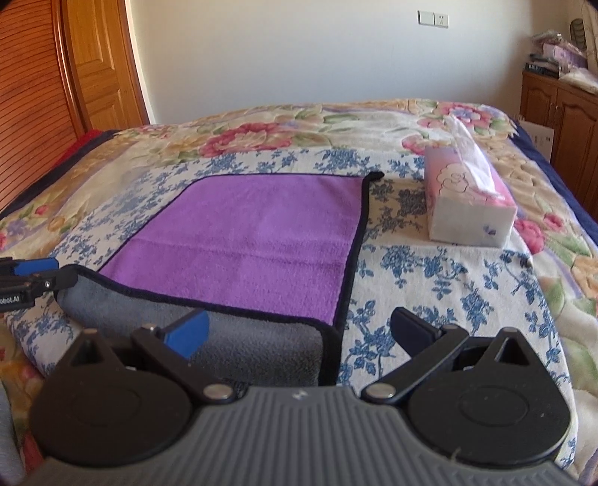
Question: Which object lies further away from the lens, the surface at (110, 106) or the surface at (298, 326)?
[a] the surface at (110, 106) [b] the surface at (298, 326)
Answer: a

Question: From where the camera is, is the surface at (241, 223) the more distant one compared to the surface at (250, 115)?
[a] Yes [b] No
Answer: b

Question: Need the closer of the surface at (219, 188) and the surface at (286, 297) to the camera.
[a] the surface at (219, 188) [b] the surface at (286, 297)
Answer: b

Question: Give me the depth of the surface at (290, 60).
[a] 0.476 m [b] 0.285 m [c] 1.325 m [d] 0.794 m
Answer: c

